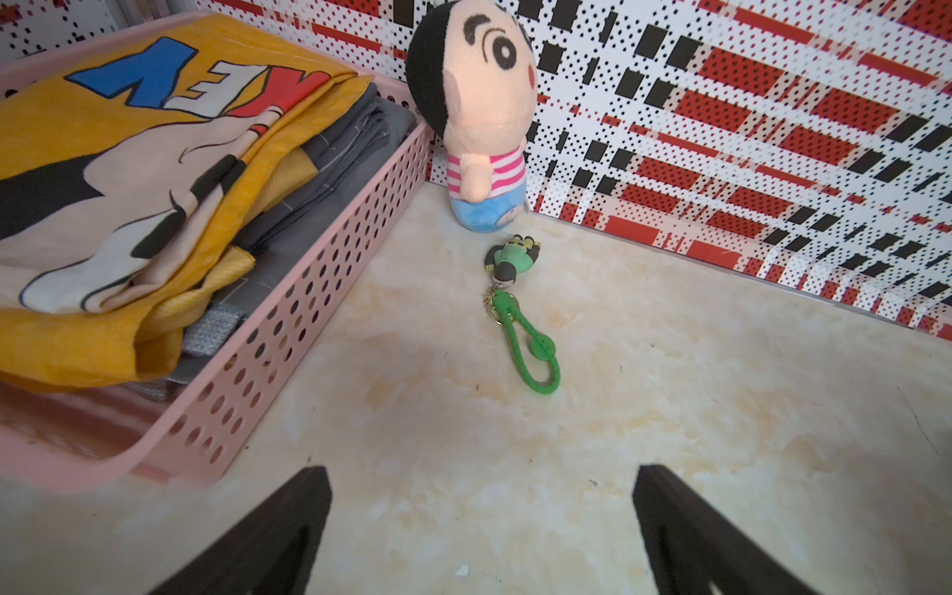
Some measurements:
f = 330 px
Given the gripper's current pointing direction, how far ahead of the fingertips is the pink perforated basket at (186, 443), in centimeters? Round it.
4 centimeters.
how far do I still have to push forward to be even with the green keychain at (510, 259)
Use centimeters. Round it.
23 centimeters.
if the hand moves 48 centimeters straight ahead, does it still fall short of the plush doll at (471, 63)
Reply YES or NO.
NO.
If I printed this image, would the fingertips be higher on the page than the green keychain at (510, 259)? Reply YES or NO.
NO.
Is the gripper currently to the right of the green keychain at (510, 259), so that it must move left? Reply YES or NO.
NO.
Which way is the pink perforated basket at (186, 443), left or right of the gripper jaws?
Left.
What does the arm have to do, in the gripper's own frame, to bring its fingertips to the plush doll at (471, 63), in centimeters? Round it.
Left 1 centimeter, then up 12 centimeters, then forward 21 centimeters.
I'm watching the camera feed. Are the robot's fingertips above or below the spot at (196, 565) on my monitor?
The robot's fingertips appear above the spot at (196, 565) in the photo.
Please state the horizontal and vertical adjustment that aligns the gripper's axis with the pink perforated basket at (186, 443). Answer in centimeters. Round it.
Left 13 centimeters, then down 3 centimeters.
